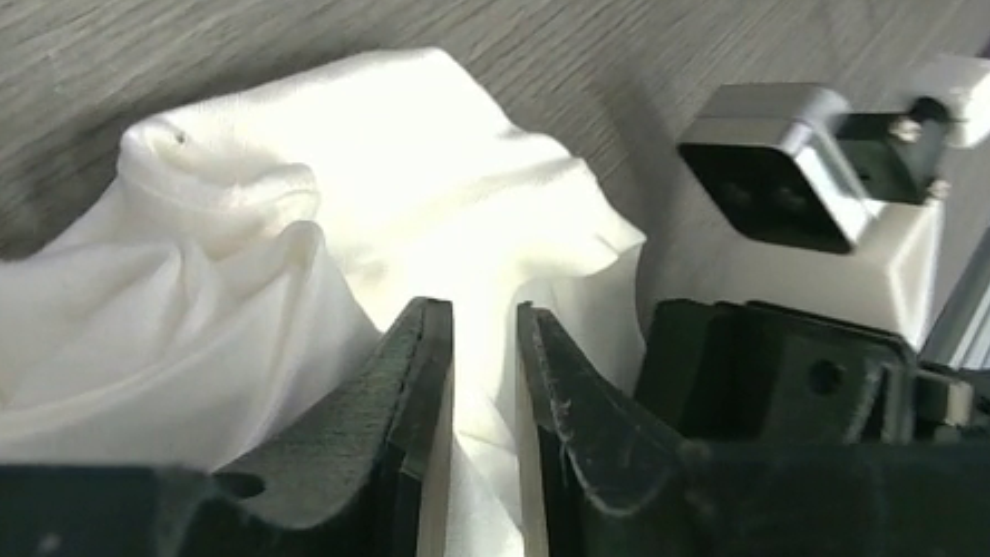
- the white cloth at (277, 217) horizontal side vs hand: Left.
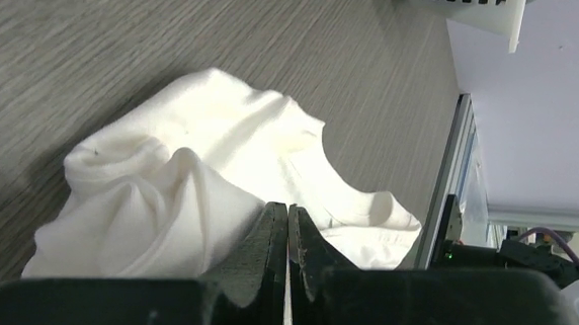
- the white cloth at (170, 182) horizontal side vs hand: Left.
